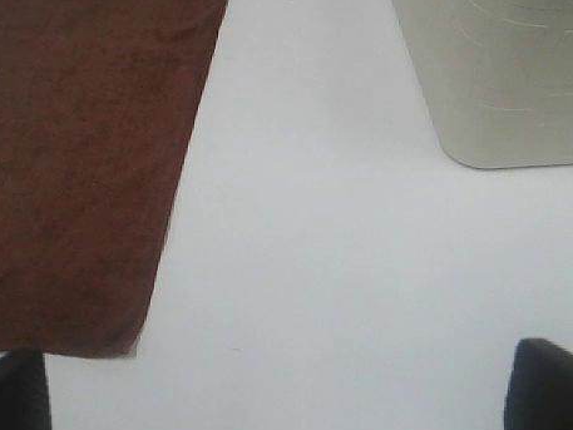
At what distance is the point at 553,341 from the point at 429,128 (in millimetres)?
200

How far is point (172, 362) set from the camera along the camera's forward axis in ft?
1.252

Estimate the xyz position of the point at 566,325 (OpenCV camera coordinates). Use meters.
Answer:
(0.176, 0.070, 0.400)

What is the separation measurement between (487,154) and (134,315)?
0.910 feet

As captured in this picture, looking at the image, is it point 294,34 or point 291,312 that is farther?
point 294,34

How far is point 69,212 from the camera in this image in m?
0.455

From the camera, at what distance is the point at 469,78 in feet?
1.402

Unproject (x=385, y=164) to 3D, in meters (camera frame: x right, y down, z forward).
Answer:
(0.077, -0.039, 0.490)

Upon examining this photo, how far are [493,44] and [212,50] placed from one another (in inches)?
10.85

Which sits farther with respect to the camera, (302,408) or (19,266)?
(19,266)

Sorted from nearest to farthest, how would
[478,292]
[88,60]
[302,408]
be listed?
1. [302,408]
2. [478,292]
3. [88,60]

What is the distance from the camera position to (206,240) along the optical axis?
0.442 metres

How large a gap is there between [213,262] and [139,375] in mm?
92

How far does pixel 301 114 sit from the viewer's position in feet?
1.731

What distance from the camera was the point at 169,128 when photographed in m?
0.514

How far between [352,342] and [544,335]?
0.120 meters

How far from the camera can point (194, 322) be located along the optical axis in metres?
0.400

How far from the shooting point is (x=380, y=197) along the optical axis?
0.469 meters

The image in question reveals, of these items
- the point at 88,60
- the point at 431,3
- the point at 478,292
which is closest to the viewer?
the point at 478,292

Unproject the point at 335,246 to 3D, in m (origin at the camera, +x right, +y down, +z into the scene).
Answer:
(0.034, 0.022, 0.440)

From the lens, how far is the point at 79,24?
1.978 feet

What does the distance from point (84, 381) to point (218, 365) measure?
0.080 m

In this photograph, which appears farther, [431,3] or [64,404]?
[431,3]
